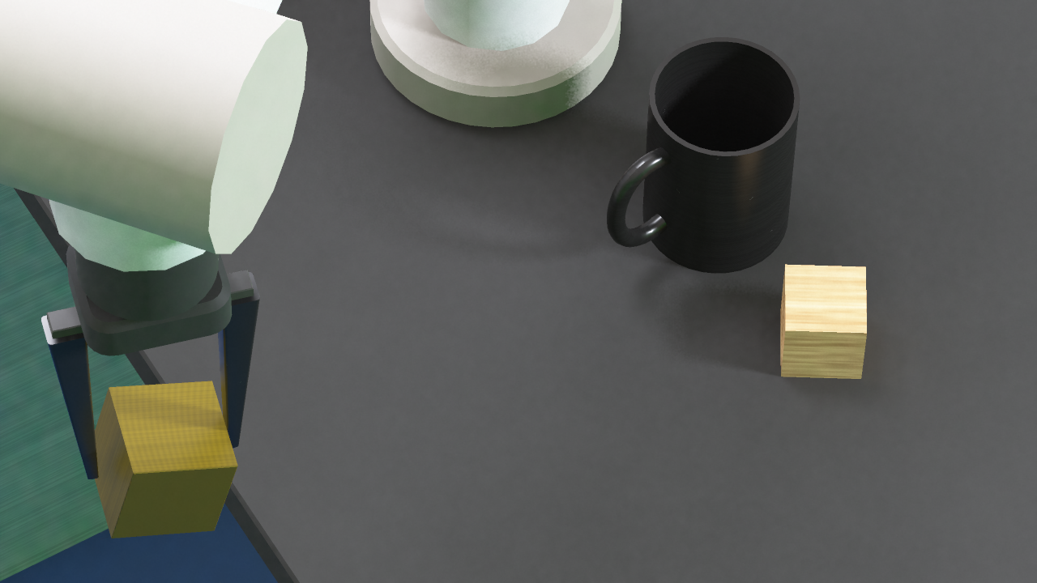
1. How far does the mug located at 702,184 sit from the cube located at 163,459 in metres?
0.39 m.
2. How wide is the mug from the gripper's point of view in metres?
0.08 m.
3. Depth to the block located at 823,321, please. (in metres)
2.41 m.
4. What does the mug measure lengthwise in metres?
0.13 m.
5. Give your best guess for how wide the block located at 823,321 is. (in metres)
0.04 m.
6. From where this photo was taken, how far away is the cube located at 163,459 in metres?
2.16 m.
